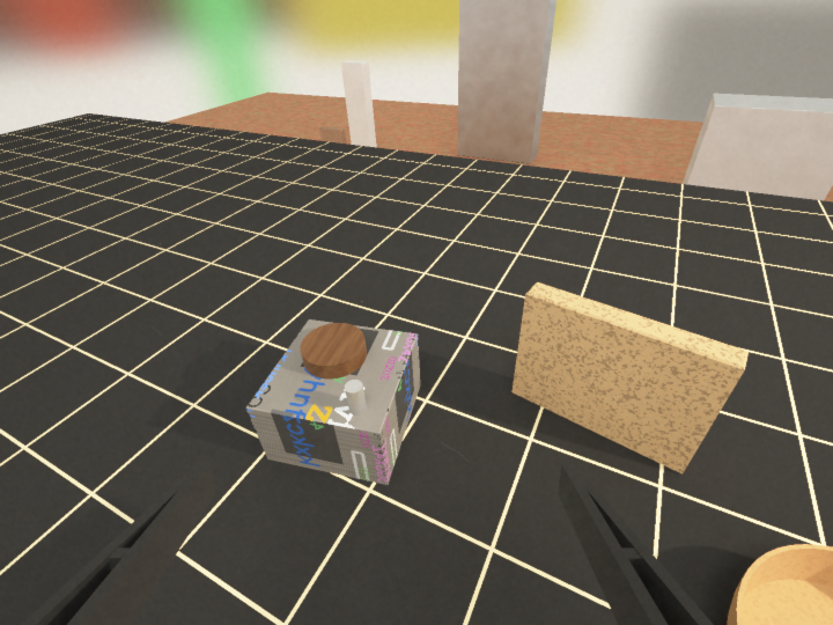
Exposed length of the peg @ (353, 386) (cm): 1.4 centimeters
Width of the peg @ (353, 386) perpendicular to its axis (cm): 0.7 centimeters
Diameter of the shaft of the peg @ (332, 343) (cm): 3.0 centimeters
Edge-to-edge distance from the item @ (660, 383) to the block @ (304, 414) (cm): 5.0 centimeters
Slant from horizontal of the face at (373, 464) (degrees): 90°
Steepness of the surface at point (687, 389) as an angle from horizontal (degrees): 90°
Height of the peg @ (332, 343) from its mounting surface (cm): 0.8 centimeters
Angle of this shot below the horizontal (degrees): 38°
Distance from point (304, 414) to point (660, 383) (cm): 14.6 centimeters
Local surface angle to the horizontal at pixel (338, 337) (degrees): 0°
